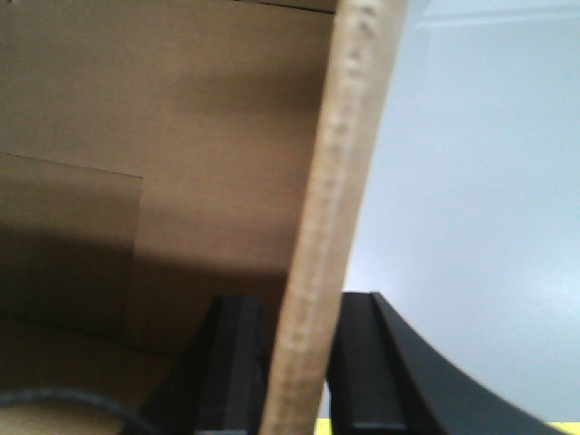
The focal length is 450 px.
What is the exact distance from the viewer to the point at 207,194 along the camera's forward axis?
31.2 centimetres

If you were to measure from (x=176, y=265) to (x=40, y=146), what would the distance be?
0.13m

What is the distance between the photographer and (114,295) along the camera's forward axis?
0.33 meters

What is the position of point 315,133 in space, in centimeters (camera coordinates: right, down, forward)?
(1.8, -4.9, 31.4)

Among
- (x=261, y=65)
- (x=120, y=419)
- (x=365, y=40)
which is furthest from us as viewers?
(x=261, y=65)

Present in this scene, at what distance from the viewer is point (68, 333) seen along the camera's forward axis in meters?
0.33

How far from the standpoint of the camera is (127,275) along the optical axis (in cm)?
32.8

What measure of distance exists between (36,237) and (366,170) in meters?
0.33

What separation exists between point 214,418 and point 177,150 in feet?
0.86

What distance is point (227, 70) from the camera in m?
0.30

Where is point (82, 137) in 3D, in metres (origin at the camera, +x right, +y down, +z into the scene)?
(-0.149, -0.047, 0.325)

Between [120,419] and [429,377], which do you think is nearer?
[429,377]

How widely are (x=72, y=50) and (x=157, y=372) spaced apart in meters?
0.23

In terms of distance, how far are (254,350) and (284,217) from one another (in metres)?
0.21

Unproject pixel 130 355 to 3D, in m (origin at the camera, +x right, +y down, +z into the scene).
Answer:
(-0.109, 0.105, 0.309)

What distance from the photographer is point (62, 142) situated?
12.89 inches

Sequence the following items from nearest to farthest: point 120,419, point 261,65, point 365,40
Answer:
point 365,40 → point 120,419 → point 261,65

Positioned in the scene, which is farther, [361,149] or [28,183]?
[28,183]

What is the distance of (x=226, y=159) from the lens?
1.013 ft

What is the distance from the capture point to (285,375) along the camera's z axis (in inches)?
3.07

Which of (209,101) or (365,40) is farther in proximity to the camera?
(209,101)

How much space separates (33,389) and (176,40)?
22.3 cm

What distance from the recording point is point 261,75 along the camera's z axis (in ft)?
0.99
